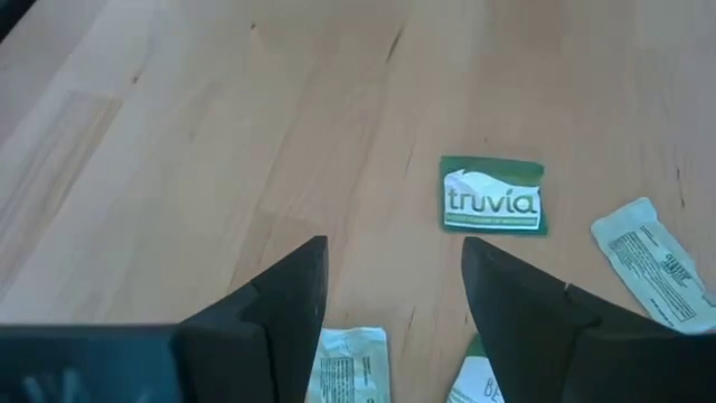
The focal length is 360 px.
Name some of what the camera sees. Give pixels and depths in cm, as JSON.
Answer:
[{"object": "Truvia packet", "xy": [492, 196], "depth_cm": 17.9}]

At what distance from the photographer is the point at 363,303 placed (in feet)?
0.531

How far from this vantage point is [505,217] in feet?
0.579

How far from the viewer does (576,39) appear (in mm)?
226

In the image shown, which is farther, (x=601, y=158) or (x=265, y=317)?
(x=601, y=158)

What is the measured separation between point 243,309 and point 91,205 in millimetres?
160

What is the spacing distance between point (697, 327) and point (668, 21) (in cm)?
19.3

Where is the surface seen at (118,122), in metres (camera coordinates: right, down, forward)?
(-0.130, -0.042, 0.196)

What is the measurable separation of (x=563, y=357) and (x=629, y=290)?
14.0 cm

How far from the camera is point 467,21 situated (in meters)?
0.229

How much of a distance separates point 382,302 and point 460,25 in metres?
0.178

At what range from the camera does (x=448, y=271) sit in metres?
0.168

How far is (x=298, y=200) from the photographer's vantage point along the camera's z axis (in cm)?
18.0

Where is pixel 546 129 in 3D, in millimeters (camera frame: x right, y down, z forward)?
(104, -39, 199)

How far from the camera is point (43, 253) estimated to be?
0.551 ft

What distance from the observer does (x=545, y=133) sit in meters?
0.198

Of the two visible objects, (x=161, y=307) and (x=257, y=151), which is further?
(x=257, y=151)

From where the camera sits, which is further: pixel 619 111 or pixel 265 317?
pixel 619 111
